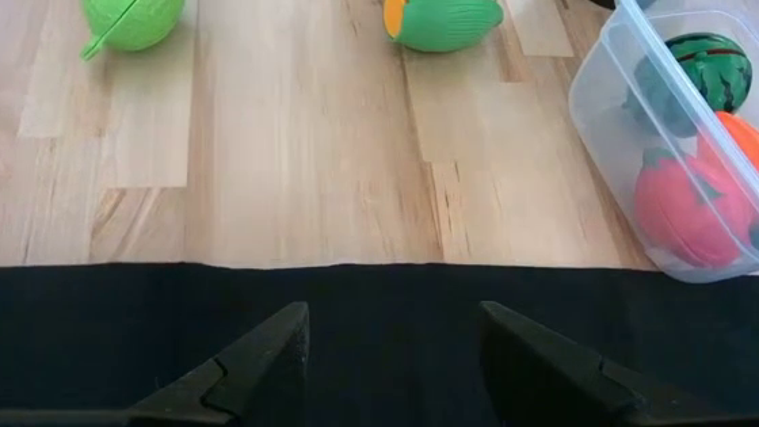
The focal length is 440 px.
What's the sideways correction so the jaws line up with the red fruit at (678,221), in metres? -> I'd say 0.162 m right.
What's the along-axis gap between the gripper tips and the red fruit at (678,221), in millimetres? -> 131 mm along the approach axis.
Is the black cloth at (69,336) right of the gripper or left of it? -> left
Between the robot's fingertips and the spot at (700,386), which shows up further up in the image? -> In the image, the robot's fingertips appear further up.
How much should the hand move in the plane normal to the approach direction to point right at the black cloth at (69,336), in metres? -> Move the gripper 0.133 m left and 0.045 m down.
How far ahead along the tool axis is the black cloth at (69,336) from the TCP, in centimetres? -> Still 6.3 cm.
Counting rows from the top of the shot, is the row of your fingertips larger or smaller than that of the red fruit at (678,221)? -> The row number is larger for the fingertips.
